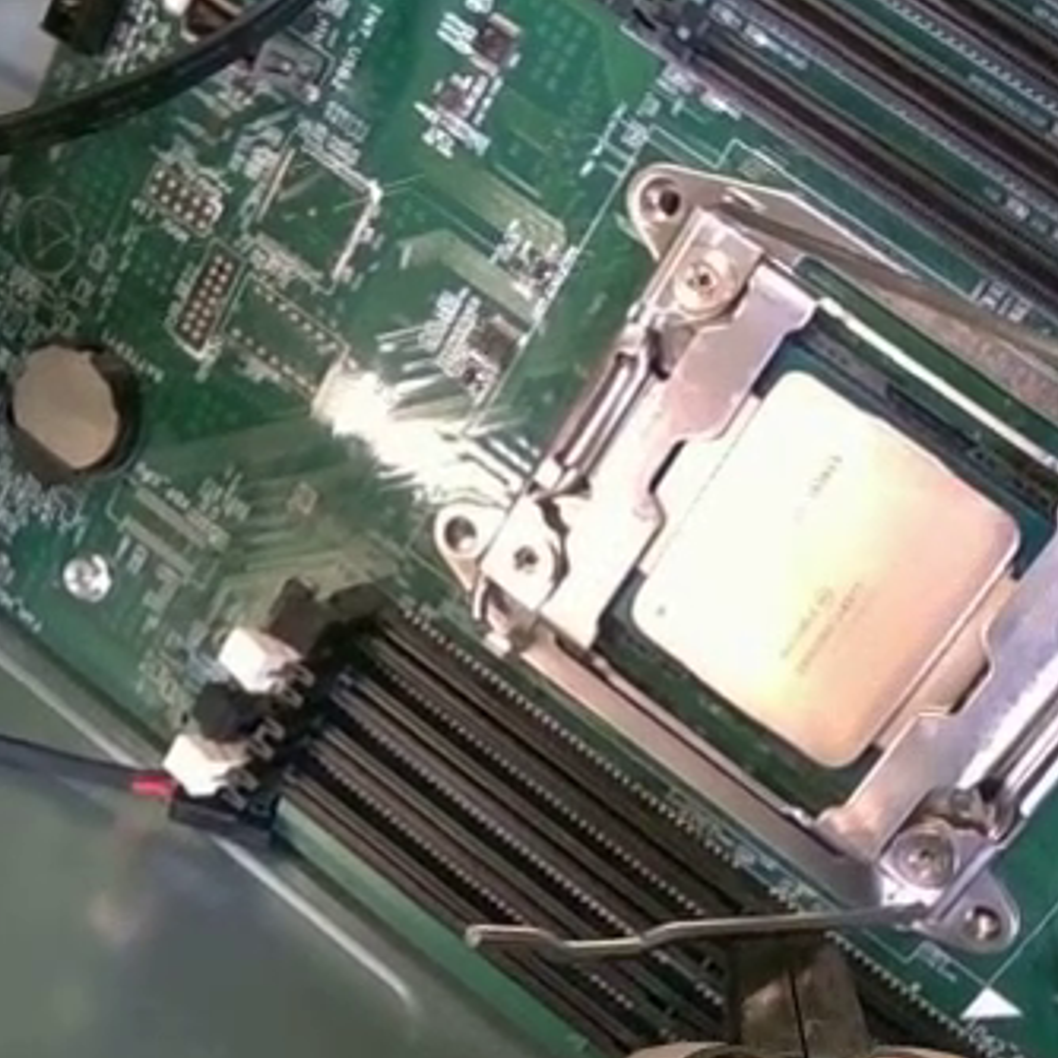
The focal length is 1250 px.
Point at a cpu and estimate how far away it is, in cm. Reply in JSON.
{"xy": [825, 609], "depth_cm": 16.6}
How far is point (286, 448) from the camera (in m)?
0.193
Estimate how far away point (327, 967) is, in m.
0.194
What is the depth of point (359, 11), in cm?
17.6
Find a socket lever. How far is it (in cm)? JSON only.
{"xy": [631, 945], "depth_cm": 19.0}
